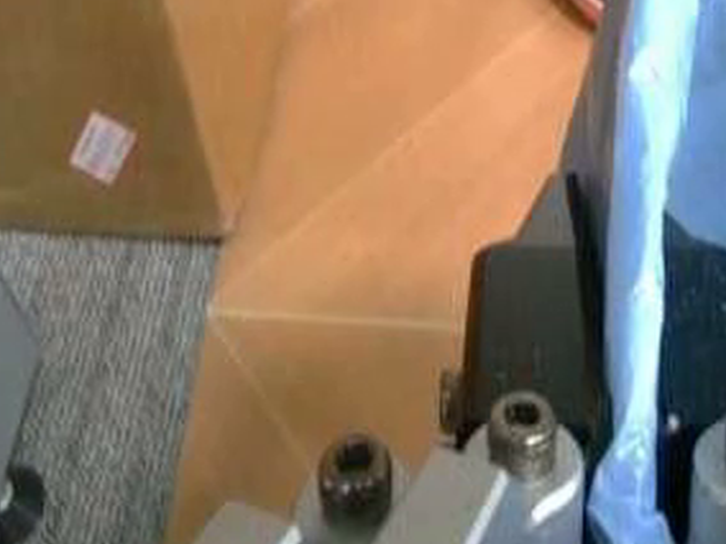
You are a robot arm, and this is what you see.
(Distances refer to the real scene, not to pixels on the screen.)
Can you estimate how far point x=131, y=75 is from point x=504, y=333?
approximately 44.8 cm

ok so point x=504, y=333 and point x=106, y=358, which one is further away from the camera in this shot
point x=106, y=358

What's the spatial distance between point x=200, y=60 and point x=548, y=26?
approximately 31.3 cm

I'm wondering how far point x=474, y=134 is from point x=106, y=358.
approximately 28.9 cm

